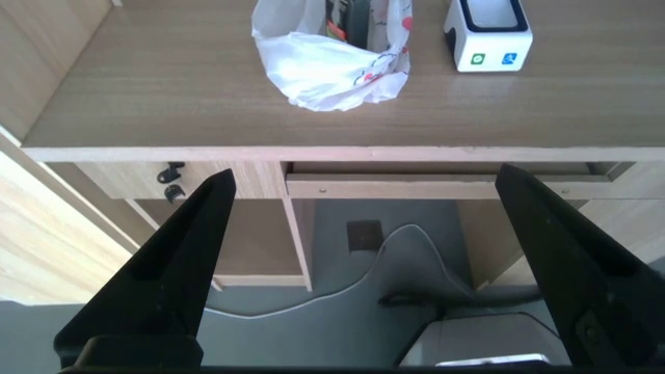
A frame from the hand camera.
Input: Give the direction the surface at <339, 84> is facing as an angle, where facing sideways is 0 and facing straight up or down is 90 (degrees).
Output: 23 degrees
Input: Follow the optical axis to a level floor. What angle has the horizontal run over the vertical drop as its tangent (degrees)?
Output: 35 degrees
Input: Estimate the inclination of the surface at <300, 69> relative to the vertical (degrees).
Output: 27 degrees
